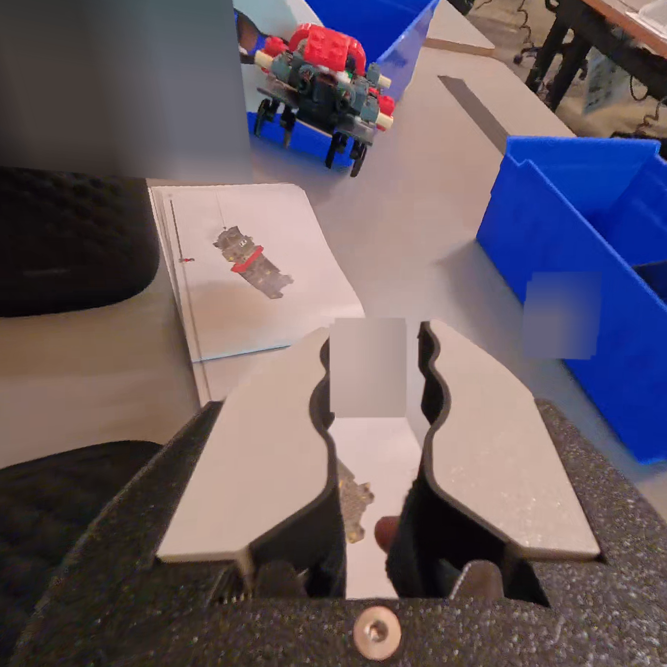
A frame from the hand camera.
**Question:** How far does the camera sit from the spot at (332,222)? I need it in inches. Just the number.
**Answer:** 15.4

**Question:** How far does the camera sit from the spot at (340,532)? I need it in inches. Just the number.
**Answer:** 8.5

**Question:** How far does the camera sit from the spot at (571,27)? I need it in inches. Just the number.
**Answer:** 69.4

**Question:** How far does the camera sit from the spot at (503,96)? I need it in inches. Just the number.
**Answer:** 26.2

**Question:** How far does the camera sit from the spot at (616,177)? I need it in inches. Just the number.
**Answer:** 16.3

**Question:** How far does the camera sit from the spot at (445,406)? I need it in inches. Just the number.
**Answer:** 3.4

